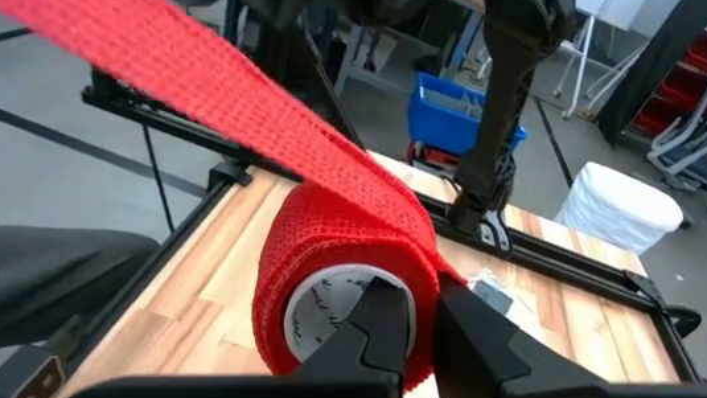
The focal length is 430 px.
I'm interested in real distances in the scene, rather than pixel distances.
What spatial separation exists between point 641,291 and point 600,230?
1170 mm

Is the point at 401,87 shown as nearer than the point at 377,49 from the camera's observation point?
Yes

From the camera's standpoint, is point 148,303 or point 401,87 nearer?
point 148,303

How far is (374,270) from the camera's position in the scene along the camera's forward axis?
92 millimetres

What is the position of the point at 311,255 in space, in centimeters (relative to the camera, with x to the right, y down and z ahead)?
(-0.9, 1.2, 9.2)

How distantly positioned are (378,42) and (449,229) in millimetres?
2895

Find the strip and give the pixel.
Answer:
[205,72]

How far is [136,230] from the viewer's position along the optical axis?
5.439 feet

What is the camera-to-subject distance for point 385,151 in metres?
2.556

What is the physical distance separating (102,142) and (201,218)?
171.9 cm

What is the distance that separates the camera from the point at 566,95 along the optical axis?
15.427 feet

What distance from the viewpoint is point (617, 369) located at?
0.572 meters

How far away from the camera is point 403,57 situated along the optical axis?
126.12 inches

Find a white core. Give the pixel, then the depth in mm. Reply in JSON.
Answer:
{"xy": [328, 312], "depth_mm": 95}

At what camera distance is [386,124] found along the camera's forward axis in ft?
9.303

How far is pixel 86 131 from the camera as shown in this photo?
2.020 meters

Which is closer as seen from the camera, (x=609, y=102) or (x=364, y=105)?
(x=364, y=105)

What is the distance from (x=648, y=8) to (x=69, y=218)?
4.869 metres

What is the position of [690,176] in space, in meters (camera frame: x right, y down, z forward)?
(2.551, -0.172, 3.065)
